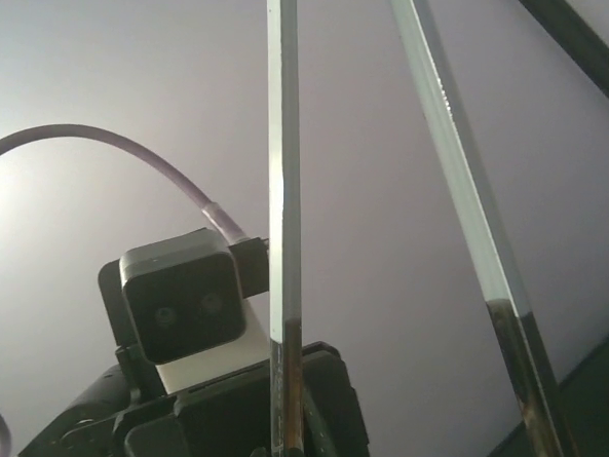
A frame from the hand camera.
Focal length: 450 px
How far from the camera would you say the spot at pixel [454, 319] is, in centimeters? about 64 centimeters
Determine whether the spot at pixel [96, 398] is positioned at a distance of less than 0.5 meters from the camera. yes
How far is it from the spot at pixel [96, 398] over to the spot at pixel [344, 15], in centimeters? about 59 centimeters
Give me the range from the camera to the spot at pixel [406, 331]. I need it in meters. about 0.63 meters
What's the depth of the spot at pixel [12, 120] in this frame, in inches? about 23 inches
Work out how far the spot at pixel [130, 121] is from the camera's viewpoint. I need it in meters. about 0.60 meters
